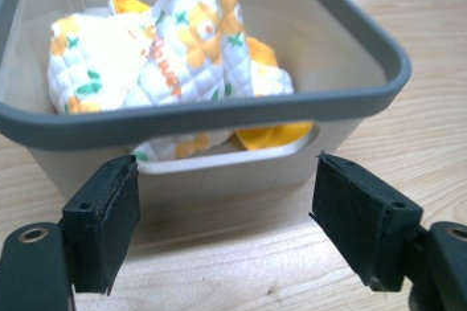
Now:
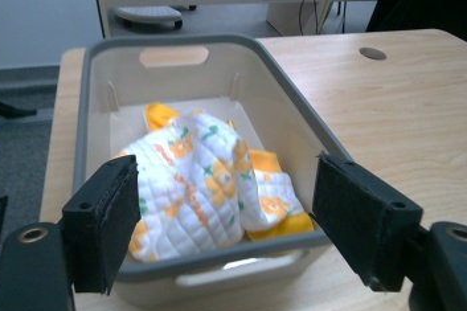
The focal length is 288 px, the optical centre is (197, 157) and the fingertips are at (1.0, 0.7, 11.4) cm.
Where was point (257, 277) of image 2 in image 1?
[247, 179]
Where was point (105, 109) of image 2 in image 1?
[67, 9]
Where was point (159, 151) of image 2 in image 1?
[125, 30]
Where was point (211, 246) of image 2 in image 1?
[188, 141]
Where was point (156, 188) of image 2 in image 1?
[117, 61]
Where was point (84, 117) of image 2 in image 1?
out of view
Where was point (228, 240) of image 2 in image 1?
[210, 136]
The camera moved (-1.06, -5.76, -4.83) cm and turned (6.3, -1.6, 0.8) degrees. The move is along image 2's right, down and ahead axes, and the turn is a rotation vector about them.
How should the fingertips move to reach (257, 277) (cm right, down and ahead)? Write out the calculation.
Match in image 1: (247, 179)
Lens distortion: small
Corrected for the turn = (247, 179) rotated by (-6.3, 1.6, -0.8) degrees = (257, 211)
Parallax in y = 211 - 277 = -66 px
Pixels from centre = 211 - 157 = 54 px
Depth = (focal length * move down - pixels from centre * move ahead) / parallax = (288 * (-5.76) - 54 * (-4.83)) / (-66) = (-1658.88 - (-260.82)) / (-66) = -1398.06 / (-66) = 21.2 cm
Right of the camera = (x - centre x) * depth / focal length = (257 - 197) * 21.2 / 288 = 4.4 cm
Down from the camera = (y - centre y) * depth / focal length = (277 - 157) * 21.2 / 288 = 8.8 cm
From the fingertips = (right, down, depth) - fingertips = (4.4, 8.8, 21.2) - (1.0, 0.7, 11.4) = (3.4, 8.1, 9.8) cm
Between the fingers? no
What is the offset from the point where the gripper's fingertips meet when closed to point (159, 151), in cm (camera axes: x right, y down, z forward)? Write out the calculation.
Match in image 1: (125, 30)
Lens distortion: small
Corrected for the turn = (125, 30) rotated by (-6.3, 1.6, -0.8) degrees = (135, 68)
Parallax in y = 68 - 151 = -83 px
Pixels from centre = 68 - 157 = -89 px
Depth = (focal length * move down - pixels from centre * move ahead) / parallax = (288 * (-5.76) - (-89) * (-4.83)) / (-83) = (-1658.88 - 429.87) / (-83) = -2088.75 / (-83) = 25.2 cm
Right of the camera = (x - centre x) * depth / focal length = (159 - 197) * 25.2 / 288 = -3.3 cm
Down from the camera = (y - centre y) * depth / focal length = (151 - 157) * 25.2 / 288 = -0.5 cm
From the fingertips = (right, down, depth) - fingertips = (-3.3, -0.5, 25.2) - (1.0, 0.7, 11.4) = (-4.3, -1.2, 13.8) cm
Between the fingers? no
